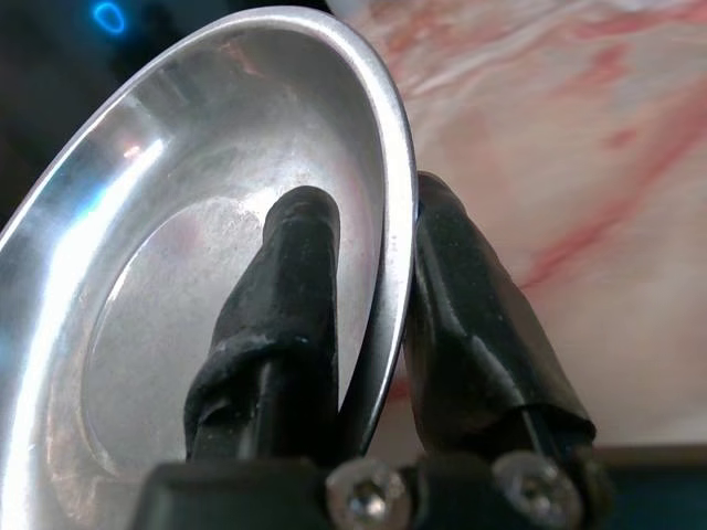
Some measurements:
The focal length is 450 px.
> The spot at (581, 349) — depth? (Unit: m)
0.128 m
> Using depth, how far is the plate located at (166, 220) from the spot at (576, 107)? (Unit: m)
0.201 m
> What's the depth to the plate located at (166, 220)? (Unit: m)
0.179 m
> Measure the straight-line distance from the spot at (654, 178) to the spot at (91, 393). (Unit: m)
0.221 m
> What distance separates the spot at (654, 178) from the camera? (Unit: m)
0.167 m
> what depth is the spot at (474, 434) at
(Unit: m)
0.062 m
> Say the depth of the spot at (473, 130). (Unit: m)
0.255 m
